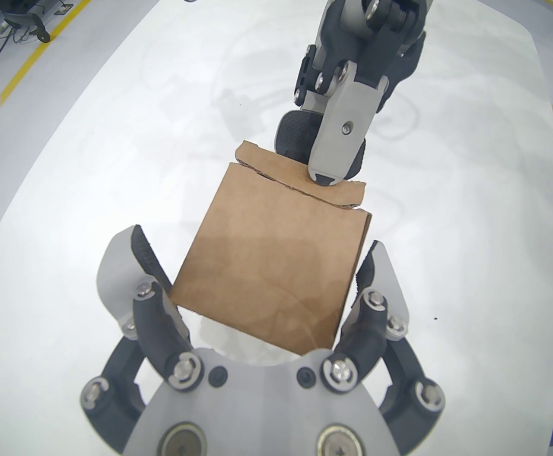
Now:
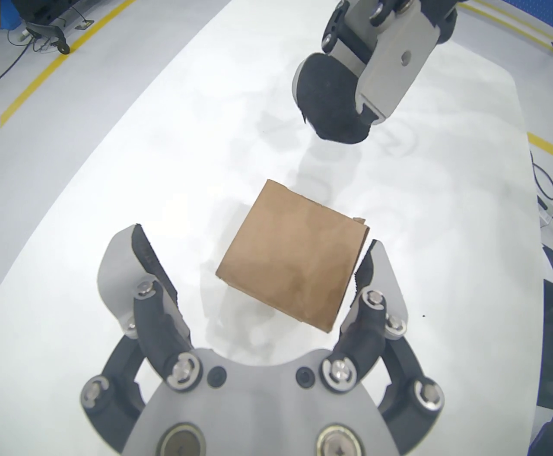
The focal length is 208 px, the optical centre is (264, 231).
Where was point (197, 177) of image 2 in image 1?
[155, 168]
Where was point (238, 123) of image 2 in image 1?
[203, 100]
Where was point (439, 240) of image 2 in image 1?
[444, 230]
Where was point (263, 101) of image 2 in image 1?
[233, 72]
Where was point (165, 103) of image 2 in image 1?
[119, 83]
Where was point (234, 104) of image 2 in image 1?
[199, 77]
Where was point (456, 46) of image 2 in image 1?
[460, 2]
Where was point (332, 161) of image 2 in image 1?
hidden
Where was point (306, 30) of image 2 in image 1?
out of view
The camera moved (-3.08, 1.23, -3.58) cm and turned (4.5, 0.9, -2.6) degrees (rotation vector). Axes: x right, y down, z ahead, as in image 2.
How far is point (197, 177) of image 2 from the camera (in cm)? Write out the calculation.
Same point in image 1: (155, 168)
Lens distortion: small
Without the rotation = (155, 168) rotated by (-4.5, -0.9, 2.6) degrees = (156, 180)
Disparity in x = 156 - 197 = -41 px
Pixels from centre = 156 - 264 = -108 px
Depth = (focal length * move right - pixels from centre * move ahead) / disparity = (208 * (-3.08) - (-108) * (-3.58)) / (-41) = (-640.64 - 386.64) / (-41) = -1027.28 / (-41) = 25.1 cm
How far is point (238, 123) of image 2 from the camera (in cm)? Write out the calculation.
Same point in image 1: (203, 100)
Lens distortion: small
Without the rotation = (203, 100) rotated by (-4.5, -0.9, 2.6) degrees = (208, 119)
Disparity in x = 208 - 238 = -30 px
Pixels from centre = 208 - 264 = -56 px
Depth = (focal length * move right - pixels from centre * move ahead) / disparity = (208 * (-3.08) - (-56) * (-3.58)) / (-30) = (-640.64 - 200.48) / (-30) = -841.12 / (-30) = 28.0 cm
